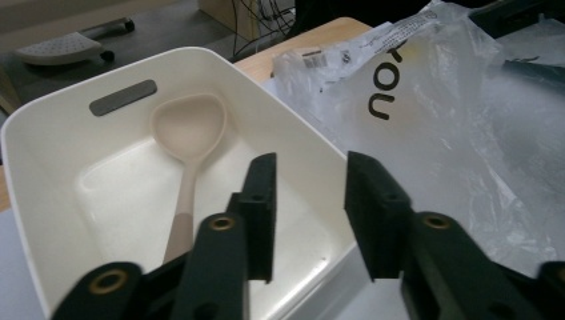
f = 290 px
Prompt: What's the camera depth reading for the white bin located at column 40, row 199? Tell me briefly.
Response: 8.8 inches from the camera.

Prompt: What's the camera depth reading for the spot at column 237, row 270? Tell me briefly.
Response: 2.2 inches from the camera.

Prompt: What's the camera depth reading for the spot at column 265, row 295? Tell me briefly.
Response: 9.6 inches from the camera.

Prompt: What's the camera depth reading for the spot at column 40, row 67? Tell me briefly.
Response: 57.4 inches from the camera.

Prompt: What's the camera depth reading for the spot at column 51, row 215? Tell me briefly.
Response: 8.8 inches from the camera.

